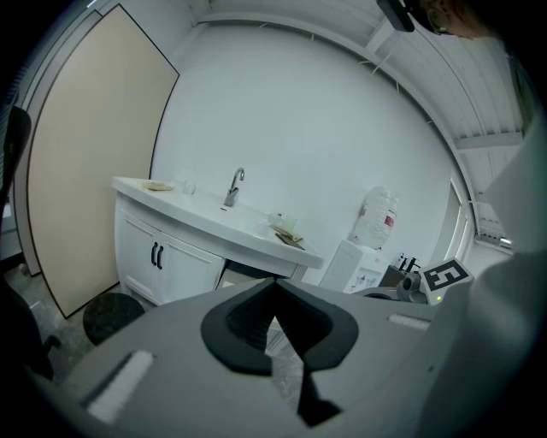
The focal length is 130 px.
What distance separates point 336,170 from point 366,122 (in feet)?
1.903

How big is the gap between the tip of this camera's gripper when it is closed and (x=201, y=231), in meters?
0.435

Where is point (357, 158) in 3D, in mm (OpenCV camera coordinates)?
(674, -479, 884)

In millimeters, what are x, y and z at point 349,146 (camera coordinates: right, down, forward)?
(593, -564, 862)

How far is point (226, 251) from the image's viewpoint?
18.36 inches

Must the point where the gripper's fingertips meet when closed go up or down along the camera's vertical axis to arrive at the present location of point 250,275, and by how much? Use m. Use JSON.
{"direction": "down", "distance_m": 0.207}

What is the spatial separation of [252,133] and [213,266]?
85.8 cm

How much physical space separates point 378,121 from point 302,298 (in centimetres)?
153.9

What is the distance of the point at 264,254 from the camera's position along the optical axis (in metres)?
0.479

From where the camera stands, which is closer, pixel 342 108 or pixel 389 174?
pixel 342 108

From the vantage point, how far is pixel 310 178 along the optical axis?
889mm

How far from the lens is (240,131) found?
79.6 cm

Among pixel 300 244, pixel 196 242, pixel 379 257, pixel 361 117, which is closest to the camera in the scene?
pixel 196 242

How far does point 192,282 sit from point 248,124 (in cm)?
101.8

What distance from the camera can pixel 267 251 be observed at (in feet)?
1.411

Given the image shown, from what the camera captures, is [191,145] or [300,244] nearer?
[300,244]

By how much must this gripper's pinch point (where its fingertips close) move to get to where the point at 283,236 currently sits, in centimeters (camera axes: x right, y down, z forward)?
(3.7, 4.0, 52.7)

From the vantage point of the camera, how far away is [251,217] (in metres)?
0.816

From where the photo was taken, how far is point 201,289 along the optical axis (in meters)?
0.491

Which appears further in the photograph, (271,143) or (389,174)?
(389,174)

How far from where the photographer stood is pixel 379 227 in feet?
2.518

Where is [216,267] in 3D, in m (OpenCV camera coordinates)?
(-0.232, 0.200, 0.476)

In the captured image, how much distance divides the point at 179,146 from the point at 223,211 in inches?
26.66

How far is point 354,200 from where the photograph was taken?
3.102 ft

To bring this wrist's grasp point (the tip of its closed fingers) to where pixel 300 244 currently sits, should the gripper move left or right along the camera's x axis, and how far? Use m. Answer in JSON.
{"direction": "right", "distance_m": 0.120}

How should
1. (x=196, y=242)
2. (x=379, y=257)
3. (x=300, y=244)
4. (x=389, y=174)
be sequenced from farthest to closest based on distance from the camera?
(x=389, y=174) → (x=379, y=257) → (x=300, y=244) → (x=196, y=242)

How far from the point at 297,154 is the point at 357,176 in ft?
1.717
